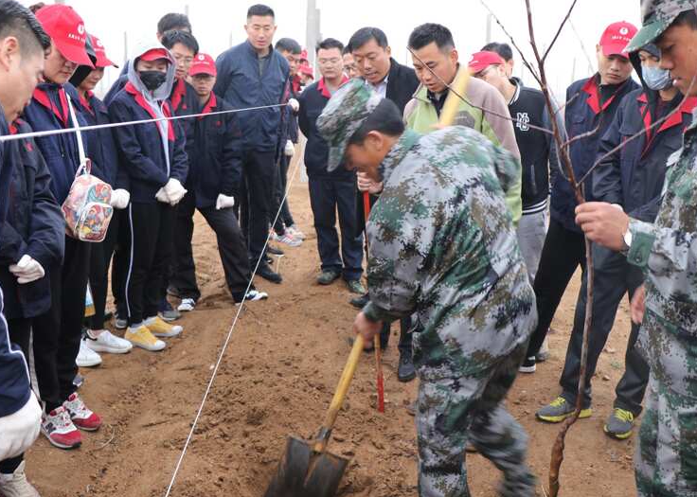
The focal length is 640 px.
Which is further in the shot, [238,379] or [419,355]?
[238,379]

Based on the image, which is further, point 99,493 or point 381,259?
point 99,493

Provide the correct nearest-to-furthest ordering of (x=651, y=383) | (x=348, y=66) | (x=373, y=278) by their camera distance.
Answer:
1. (x=651, y=383)
2. (x=373, y=278)
3. (x=348, y=66)

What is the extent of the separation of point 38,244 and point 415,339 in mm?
1853

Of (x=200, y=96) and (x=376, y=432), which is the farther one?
(x=200, y=96)

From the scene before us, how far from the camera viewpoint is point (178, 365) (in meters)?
4.74

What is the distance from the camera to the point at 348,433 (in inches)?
152

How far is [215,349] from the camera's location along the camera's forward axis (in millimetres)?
4937

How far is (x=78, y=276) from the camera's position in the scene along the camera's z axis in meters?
3.79

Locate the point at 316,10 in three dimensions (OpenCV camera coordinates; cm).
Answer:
(-58, -433, 1173)

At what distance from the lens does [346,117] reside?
8.22ft

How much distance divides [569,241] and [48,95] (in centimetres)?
324

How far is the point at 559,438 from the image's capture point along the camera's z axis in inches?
85.7

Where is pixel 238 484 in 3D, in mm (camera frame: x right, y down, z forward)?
(-571, 1222, 3360)

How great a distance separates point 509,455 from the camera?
2.89m

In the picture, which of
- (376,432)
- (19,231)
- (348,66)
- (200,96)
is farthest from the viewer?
(348,66)

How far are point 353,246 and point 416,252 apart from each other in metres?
3.78

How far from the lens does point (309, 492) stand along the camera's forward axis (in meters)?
3.11

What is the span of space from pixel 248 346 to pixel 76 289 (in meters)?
1.54

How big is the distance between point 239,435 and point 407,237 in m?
2.00

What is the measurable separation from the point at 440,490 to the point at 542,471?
1191 mm

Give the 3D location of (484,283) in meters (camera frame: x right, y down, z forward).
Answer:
(0.53, 0.14, 2.50)

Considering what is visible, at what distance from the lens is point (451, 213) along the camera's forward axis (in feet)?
7.94
